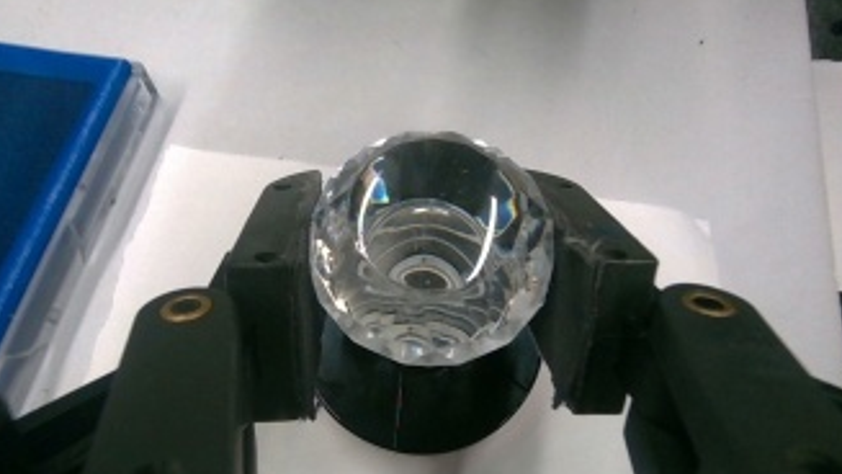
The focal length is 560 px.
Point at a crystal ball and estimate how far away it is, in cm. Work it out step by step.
Location: (469, 204)
Endpoints: (312, 249), (552, 249)
Size in pixels = 552 - 312 = 240 px
Actual size ≈ 3.7 cm
Depth = focal length × actual size / size in pixels = 560 × 3.7 / 240 = 8.6 cm
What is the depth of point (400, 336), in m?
0.083
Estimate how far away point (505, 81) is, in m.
0.167
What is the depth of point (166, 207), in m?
0.153
